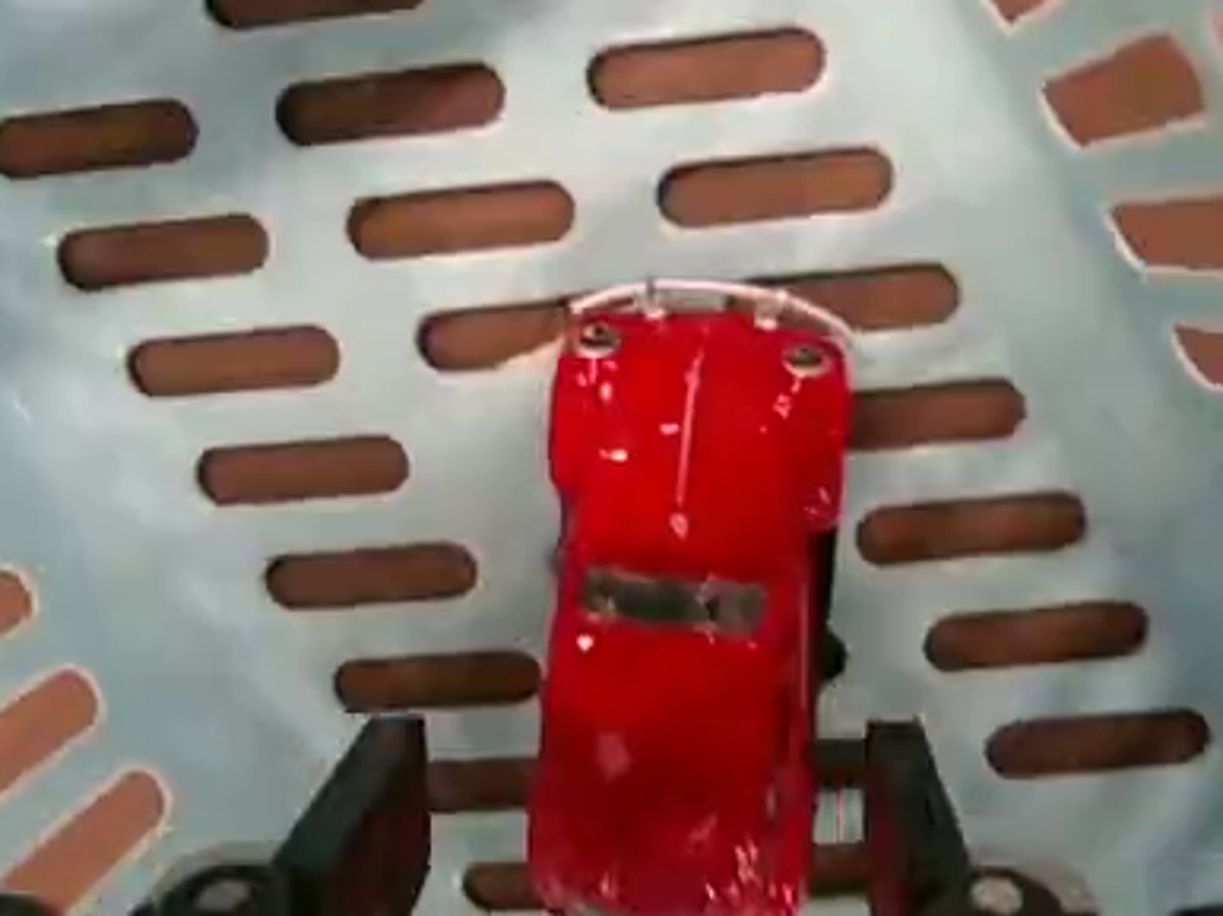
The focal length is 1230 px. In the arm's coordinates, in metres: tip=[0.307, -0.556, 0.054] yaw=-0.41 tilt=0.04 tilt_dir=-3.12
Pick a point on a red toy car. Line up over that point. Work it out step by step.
Red toy car: pixel (682, 632)
Spot straight below the gripper: (659, 734)
Error right in the image ≈ 0.004 m
Error up in the image ≈ 0.014 m
Image right, in the arm's axes = (cos(yaw), sin(yaw)) = (cos(-0.41), sin(-0.41)) = (0.917, -0.399)
Image up, in the arm's axes = (-sin(yaw), cos(yaw)) = (0.399, 0.917)
Move = error right × image right + error up × image up = 0.004 × (0.917, -0.399) + 0.014 × (0.399, 0.917) = (0.009, 0.011) m
Goal = tip + move = (0.307, -0.556) + (0.009, 0.011) = (0.316, -0.545) m
Distance to move = √(0.009² + 0.011²) = 0.014 m
Lined up before moving (within 0.02 m)? 0.014 < 0.02, so yes
